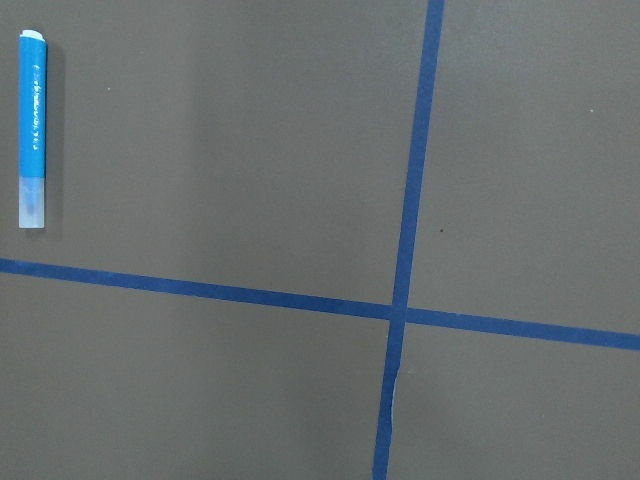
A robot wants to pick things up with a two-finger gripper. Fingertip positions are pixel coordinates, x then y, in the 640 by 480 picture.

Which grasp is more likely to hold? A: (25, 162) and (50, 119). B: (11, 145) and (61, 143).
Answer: B

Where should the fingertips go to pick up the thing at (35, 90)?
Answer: [[14, 130], [59, 131]]

